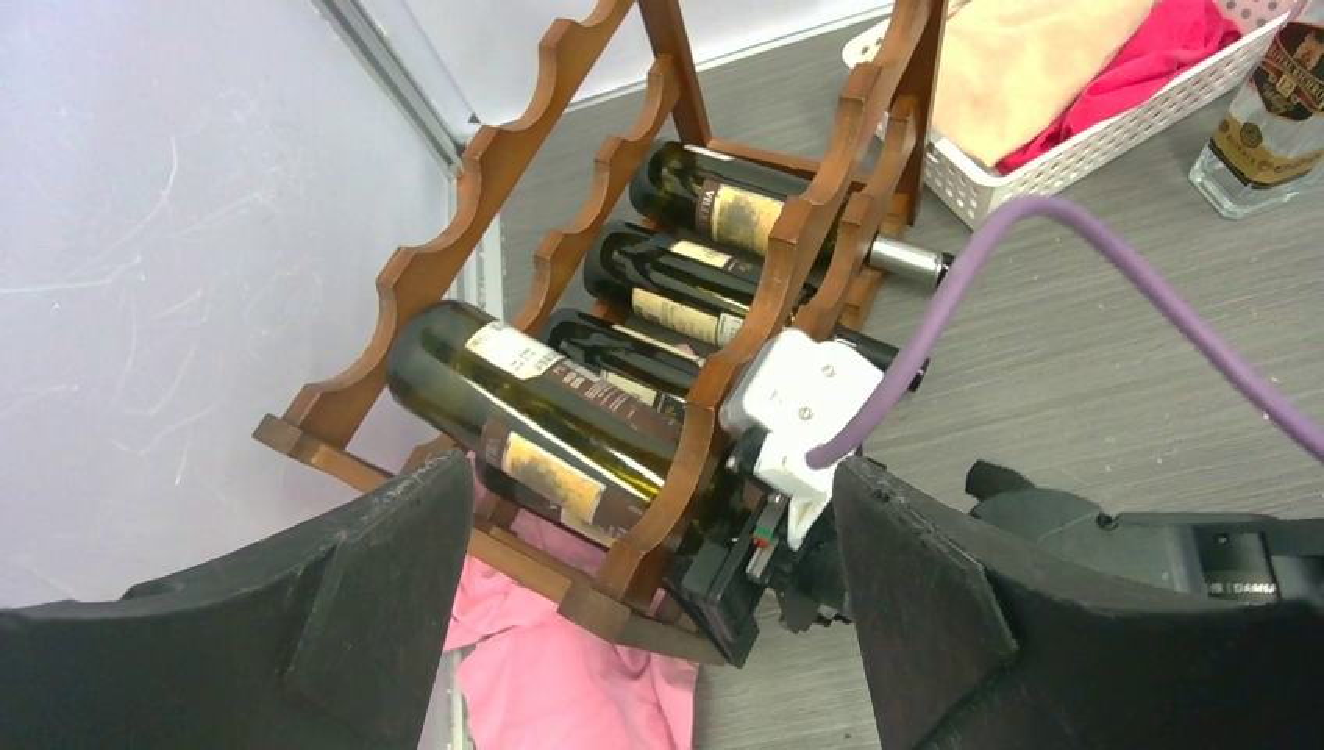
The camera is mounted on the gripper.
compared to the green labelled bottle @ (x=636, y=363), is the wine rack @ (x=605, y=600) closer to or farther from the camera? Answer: Closer.
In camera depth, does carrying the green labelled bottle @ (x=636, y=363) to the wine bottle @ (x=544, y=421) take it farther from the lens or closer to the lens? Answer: Closer.
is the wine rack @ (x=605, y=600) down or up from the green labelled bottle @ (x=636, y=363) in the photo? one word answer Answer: Down.
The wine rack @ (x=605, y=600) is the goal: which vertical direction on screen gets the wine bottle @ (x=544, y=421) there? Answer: Down.
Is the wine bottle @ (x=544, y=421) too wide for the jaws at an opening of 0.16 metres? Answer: Nope.
